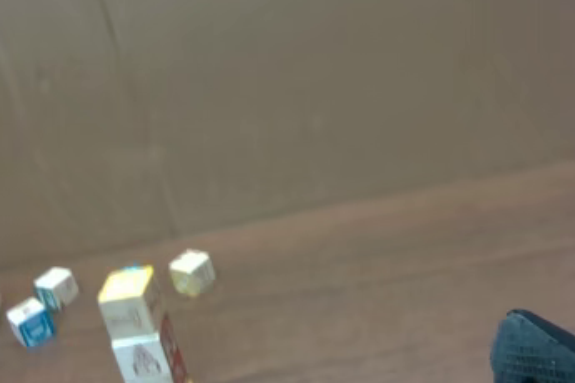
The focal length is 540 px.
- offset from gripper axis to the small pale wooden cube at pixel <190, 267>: left by 45 mm and down by 256 mm
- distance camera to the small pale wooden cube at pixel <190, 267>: 517 mm
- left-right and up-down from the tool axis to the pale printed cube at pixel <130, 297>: left by 63 mm and down by 147 mm
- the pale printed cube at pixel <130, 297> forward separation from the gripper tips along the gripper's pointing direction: 178 mm
